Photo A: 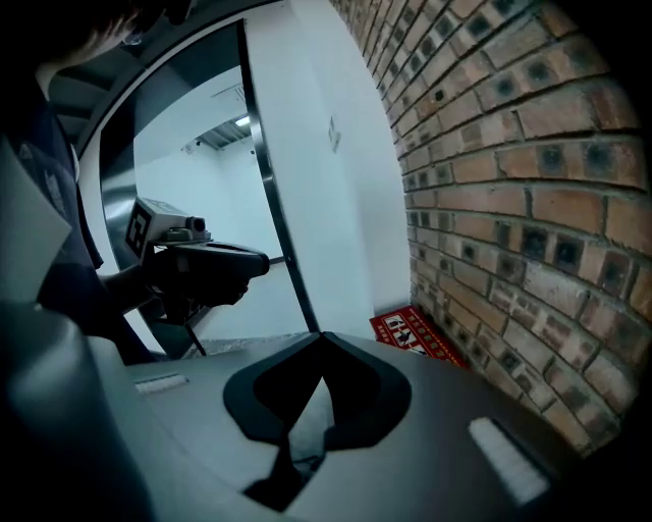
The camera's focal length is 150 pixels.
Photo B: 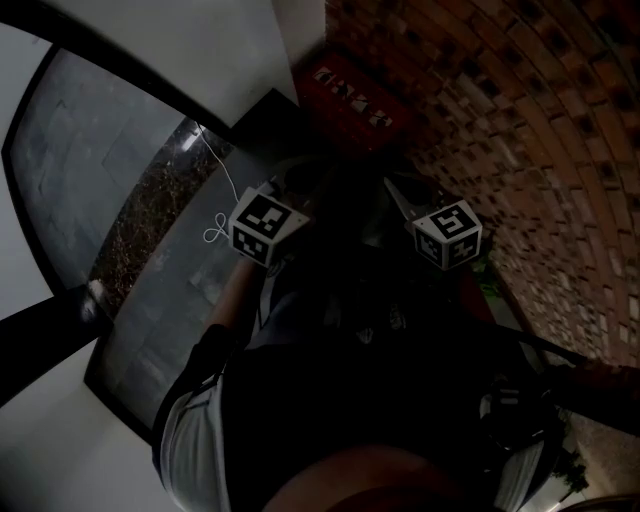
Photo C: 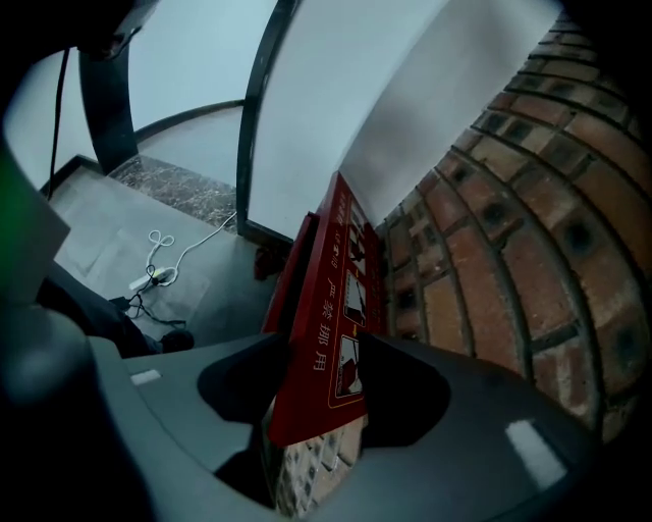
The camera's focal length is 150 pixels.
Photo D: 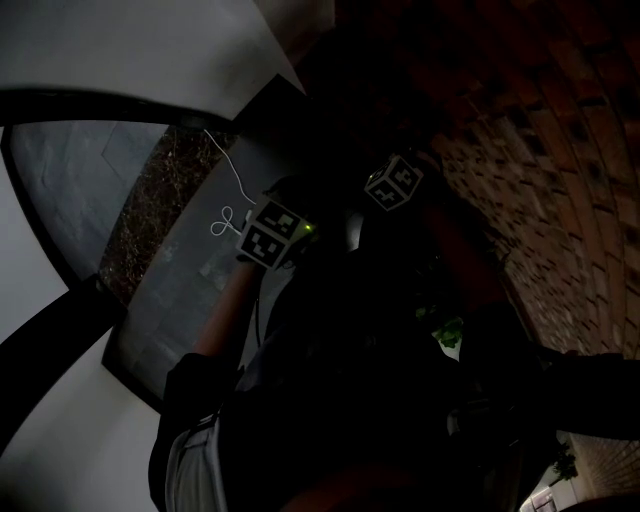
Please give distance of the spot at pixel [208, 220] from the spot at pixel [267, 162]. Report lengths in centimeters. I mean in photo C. ~61.1 cm.
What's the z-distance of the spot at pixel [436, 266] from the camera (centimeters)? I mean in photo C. ~20.5 cm.
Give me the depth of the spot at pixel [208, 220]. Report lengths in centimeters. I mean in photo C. ~82.2 cm.
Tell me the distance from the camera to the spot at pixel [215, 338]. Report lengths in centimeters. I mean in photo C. ~56.4 cm.
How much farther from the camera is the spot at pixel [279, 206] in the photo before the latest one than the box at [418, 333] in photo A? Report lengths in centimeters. 23.2 cm.
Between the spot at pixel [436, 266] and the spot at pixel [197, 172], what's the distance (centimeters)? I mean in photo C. ~158.9 cm.
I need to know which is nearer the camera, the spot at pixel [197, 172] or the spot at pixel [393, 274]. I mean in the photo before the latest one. The spot at pixel [393, 274].
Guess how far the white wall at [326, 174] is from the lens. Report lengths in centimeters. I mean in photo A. ~65.3 cm.
